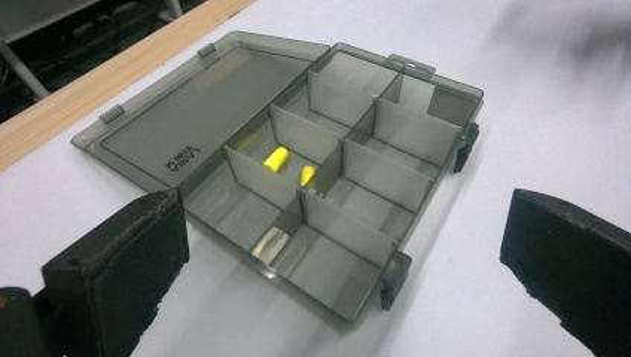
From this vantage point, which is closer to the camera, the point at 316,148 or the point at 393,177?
the point at 393,177

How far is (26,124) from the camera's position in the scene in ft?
1.101

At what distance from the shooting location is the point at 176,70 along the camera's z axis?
0.330 meters

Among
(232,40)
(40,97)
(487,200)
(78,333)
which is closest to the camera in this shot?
(78,333)

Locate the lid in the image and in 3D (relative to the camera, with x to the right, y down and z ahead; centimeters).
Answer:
(182,158), at (-10.1, -1.5, 24.4)

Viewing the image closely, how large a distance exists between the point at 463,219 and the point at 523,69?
201 mm

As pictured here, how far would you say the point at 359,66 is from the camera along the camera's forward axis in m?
0.287

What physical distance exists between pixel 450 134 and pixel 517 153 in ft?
0.267

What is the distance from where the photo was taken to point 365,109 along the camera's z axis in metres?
0.255

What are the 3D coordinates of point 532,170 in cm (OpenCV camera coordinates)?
(16.9, -0.7, 25.1)

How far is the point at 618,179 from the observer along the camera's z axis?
0.798 feet

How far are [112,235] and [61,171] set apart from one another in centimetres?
26.5

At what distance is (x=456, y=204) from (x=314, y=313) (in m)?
0.127

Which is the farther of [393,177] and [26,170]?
[26,170]

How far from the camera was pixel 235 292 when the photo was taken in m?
0.203

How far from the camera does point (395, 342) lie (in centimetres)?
18.4

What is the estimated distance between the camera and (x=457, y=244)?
217 mm

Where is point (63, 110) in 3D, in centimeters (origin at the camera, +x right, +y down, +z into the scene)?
(-27.2, -7.3, 34.4)
